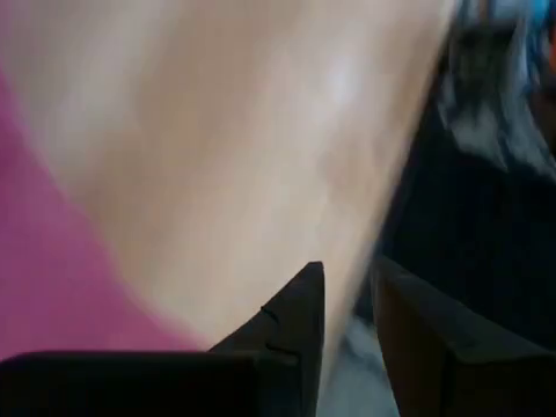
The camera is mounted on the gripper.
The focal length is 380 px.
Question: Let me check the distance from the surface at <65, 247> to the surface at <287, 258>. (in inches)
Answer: As the crow flies, the surface at <65, 247> to the surface at <287, 258> is 4.3 in.

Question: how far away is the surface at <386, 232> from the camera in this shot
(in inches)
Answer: The distance between the lens and the surface at <386, 232> is 11.0 in.

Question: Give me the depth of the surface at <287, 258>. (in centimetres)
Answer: Relative to the camera, the surface at <287, 258> sits at a depth of 20.2 cm.

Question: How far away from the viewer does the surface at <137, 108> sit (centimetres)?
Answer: In camera coordinates, the surface at <137, 108> has a depth of 13.1 cm.

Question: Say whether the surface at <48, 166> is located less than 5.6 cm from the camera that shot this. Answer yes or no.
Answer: no

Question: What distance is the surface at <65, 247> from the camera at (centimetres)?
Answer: The surface at <65, 247> has a depth from the camera of 12.2 cm.

